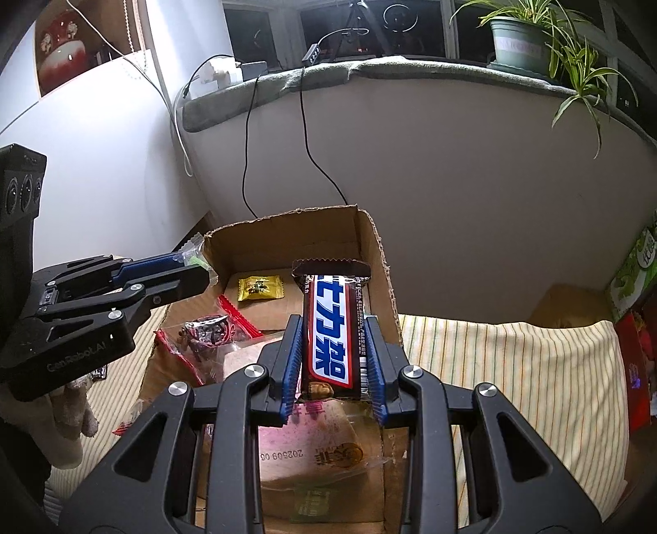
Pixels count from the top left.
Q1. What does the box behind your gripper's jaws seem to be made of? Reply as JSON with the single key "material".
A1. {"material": "cardboard"}

Q2. At what distance from the camera does the spot at pixel [217, 375] appear, in cm? Return JSON.
A2. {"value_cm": 16.2}

Q3. I need to know: is the bar at [333, 329] nearer the camera than the spot at pixel [301, 242] is? Return JSON.
A3. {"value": true}

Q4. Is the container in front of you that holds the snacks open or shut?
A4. It's open

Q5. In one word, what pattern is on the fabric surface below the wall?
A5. Striped

Q6. Say the depth of the spot at pixel [225, 181]. Measure in cm. Return JSON.
A6. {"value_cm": 55.2}

Q7. From this vantage point, how far off is the spot at pixel [320, 444], in cm? Return JSON.
A7. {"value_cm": 11.0}

